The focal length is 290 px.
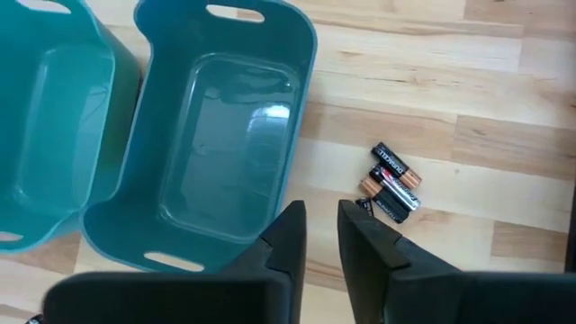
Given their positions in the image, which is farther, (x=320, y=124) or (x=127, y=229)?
(x=320, y=124)

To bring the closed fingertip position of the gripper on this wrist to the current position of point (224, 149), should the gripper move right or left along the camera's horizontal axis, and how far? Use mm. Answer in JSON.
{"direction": "left", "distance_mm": 73}

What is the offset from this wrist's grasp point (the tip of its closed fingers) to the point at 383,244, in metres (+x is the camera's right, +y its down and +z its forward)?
(0.012, 0.001, -0.039)

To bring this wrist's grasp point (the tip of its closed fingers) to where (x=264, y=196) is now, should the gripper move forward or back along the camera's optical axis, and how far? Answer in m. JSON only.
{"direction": "forward", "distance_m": 0.161}

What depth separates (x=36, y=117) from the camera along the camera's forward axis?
302 mm

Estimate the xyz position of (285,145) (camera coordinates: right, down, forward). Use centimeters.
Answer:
(-0.4, -1.8, 27.1)

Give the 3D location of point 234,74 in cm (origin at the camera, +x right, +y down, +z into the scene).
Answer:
(-5.4, -8.8, 28.2)

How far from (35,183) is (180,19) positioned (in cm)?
22.8

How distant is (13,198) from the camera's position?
0.293m

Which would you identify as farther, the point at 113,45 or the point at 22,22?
the point at 22,22

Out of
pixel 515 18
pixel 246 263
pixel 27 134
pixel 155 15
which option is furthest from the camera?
pixel 27 134

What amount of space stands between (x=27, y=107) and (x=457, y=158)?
16.87 inches

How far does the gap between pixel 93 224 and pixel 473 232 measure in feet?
1.005

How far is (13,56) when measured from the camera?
0.934ft

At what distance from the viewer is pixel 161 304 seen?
0.035m

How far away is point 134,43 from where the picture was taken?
30.1 centimetres

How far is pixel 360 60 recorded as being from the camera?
0.274 m

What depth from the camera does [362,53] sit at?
0.275m

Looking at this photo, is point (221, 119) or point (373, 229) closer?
point (373, 229)

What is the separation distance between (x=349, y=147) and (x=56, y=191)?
29.8 centimetres

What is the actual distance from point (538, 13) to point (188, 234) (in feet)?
1.222

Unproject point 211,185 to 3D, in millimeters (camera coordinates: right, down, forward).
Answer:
(-74, 20, 277)

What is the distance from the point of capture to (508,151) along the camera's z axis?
25.3 centimetres

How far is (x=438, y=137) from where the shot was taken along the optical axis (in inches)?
10.28

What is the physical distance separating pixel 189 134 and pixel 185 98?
0.035m

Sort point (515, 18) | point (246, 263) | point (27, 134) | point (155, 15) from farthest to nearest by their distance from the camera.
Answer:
point (27, 134) > point (515, 18) > point (155, 15) > point (246, 263)

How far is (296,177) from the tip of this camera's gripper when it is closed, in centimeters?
16.3
